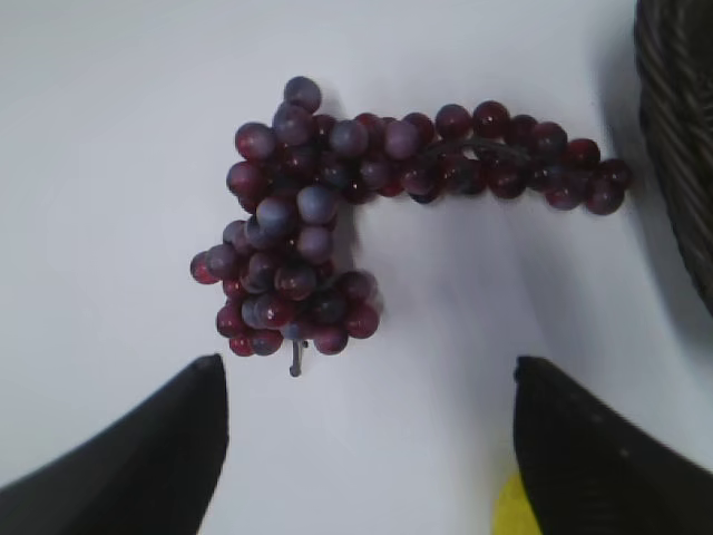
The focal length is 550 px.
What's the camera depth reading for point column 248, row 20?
11.7 inches
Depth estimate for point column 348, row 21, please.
11.6 inches
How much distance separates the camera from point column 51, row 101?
12.0 inches
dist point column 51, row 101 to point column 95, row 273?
3.8 inches
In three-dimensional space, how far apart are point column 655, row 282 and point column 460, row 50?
6.4 inches
